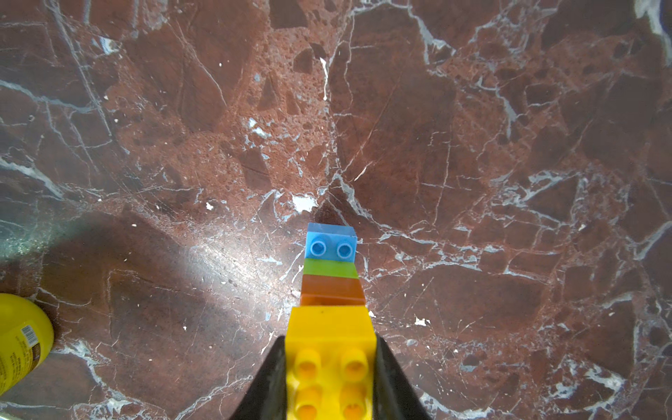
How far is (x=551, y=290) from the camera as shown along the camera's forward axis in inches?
9.00

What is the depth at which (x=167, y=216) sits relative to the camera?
196 millimetres

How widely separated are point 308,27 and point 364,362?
0.194 m

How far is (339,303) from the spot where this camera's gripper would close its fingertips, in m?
0.020

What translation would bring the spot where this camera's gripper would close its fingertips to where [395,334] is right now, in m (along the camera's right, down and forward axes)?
(0.065, 0.062, 0.137)

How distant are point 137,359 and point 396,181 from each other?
0.288 m

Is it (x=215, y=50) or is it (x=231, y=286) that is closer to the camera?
(x=215, y=50)

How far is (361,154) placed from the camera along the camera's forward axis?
0.627 feet

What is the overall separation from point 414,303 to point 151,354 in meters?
0.255

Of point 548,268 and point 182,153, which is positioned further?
point 548,268

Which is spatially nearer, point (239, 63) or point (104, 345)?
point (239, 63)

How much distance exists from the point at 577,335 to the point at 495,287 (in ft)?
0.363

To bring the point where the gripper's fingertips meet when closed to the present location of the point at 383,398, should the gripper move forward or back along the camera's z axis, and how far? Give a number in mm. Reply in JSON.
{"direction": "back", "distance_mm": 21}

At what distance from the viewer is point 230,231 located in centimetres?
20.1

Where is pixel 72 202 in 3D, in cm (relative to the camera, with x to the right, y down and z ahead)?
(-20.7, -0.7, 19.0)

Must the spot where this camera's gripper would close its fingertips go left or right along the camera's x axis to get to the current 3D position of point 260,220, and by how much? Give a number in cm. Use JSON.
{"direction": "left", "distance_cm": 5.9}

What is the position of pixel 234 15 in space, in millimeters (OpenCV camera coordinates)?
(-66, -128, 166)

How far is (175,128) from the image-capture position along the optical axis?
0.181 metres

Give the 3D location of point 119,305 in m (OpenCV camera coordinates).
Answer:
(-0.188, 0.079, 0.212)

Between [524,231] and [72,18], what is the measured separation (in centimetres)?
38.4

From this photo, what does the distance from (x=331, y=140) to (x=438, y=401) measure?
0.277 m

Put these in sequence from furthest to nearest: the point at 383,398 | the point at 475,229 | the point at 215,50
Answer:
the point at 475,229 → the point at 215,50 → the point at 383,398

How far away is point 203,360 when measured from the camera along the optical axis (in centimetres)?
22.9

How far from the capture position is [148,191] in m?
0.191

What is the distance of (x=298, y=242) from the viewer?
0.676 ft

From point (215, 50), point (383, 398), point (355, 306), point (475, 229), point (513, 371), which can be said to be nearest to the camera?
point (383, 398)

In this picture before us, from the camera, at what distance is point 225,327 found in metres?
0.222
